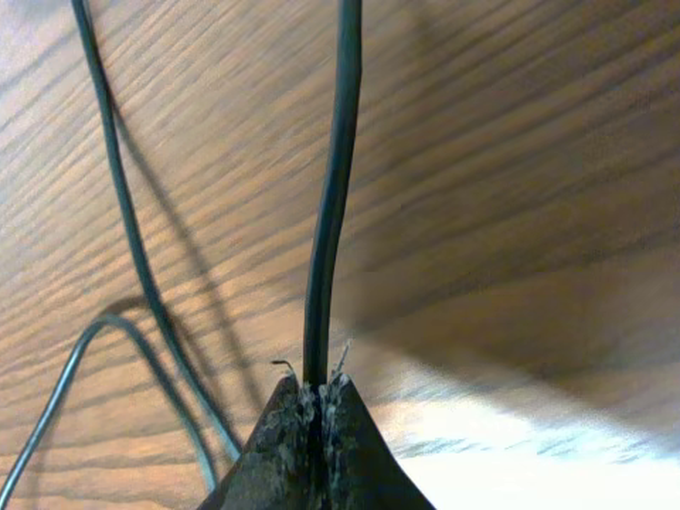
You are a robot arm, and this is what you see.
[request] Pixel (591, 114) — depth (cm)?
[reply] Looks like 11.0 cm.
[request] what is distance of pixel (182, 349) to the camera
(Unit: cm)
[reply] 16.5 cm, roughly.
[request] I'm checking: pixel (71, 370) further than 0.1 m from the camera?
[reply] yes
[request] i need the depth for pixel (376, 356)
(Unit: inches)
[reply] Maybe 5.3 in.
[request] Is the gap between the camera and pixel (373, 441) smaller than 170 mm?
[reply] yes
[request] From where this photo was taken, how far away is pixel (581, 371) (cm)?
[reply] 11.2 cm, roughly.
